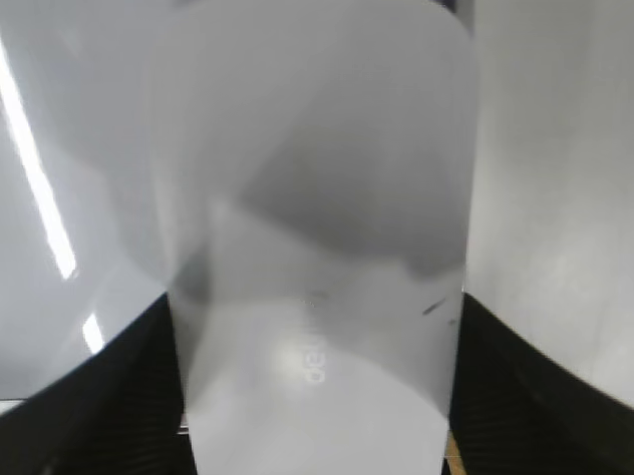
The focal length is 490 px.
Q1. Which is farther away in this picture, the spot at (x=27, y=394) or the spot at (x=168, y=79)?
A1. spot at (x=27, y=394)

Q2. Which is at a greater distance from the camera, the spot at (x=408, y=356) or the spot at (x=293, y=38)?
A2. spot at (x=408, y=356)

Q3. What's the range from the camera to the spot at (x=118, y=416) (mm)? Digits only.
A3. 79

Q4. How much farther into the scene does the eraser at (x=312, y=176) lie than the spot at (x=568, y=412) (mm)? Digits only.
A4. 21

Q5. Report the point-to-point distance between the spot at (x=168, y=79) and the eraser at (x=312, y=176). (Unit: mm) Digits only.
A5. 32

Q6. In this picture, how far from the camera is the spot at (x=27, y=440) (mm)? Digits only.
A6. 66

